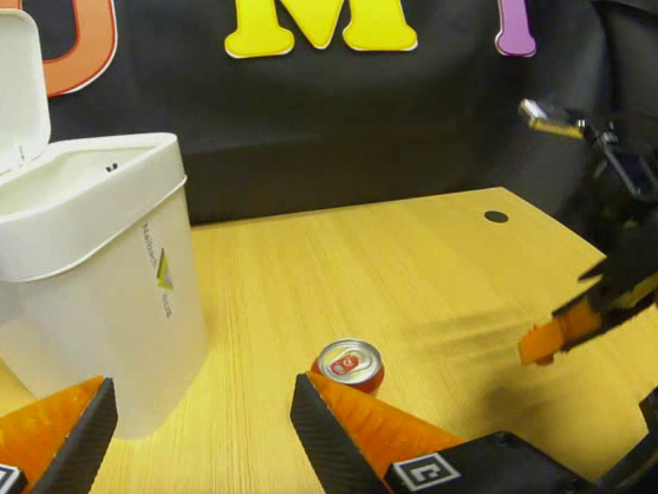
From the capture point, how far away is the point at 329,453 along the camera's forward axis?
10.7cm

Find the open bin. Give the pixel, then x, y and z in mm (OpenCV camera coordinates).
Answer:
[69,267], at (-148, 16, 181)

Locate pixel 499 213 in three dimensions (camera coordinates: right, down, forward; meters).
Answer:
(0.373, -0.073, 0.755)

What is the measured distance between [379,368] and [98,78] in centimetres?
59.3

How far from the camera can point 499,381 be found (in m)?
0.382

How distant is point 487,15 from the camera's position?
0.585 m

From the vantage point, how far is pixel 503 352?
0.423 metres

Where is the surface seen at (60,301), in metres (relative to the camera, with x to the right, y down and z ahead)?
(-0.162, 0.042, 0.188)

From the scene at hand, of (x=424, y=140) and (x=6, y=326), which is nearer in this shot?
(x=6, y=326)

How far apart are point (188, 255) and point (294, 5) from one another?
48.0 cm

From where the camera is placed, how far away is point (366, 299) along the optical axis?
512 millimetres

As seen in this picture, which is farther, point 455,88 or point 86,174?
point 455,88

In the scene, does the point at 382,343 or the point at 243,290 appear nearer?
the point at 382,343

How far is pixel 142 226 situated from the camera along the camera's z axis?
0.245 meters

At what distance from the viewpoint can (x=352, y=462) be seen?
0.302 feet

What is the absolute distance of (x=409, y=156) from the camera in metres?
0.717

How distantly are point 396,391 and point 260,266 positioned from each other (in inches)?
12.07

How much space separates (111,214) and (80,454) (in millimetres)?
173
